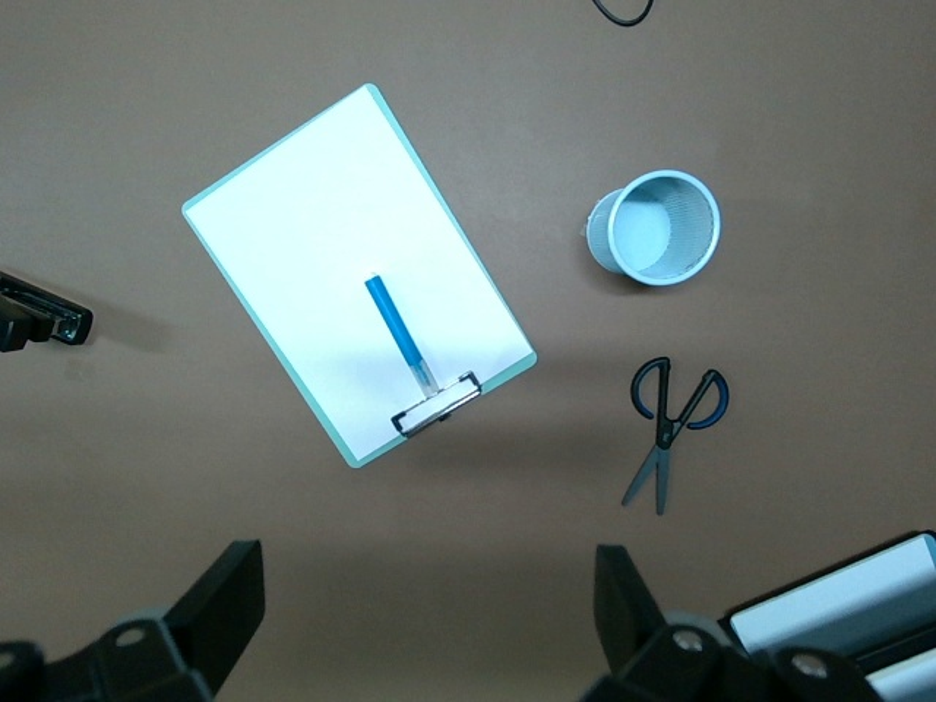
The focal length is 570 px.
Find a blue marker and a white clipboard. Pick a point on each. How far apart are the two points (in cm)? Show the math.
Blue marker: pixel (414, 359), depth ≈ 55.3 cm
White clipboard: pixel (340, 205), depth ≈ 54.2 cm
Difference in the image plane ≈ 16.3 cm
Depth difference = 55.3 − 54.2 = 1.1 cm
Distance = √(difference in the image plane² + depth difference²) = √(16.3² + 1.1²) = 16.3 cm
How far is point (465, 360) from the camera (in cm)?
56.3
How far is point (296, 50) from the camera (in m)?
0.523
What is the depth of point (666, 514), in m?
0.587
